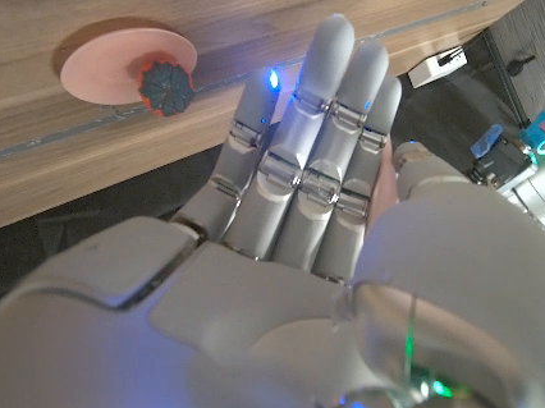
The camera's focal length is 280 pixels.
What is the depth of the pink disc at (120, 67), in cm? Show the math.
True span: about 9.5 cm
Endpoints: (70, 93), (181, 37)
Span in pixels = sqrt((181 - 70)^2 + (93 - 37)^2) = 124 px
Distance = focal length * true span / span in pixels = 280 * 9.5 / 124 = 21.5 cm
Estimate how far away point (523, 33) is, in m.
1.505
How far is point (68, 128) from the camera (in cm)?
28.3
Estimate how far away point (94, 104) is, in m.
0.264
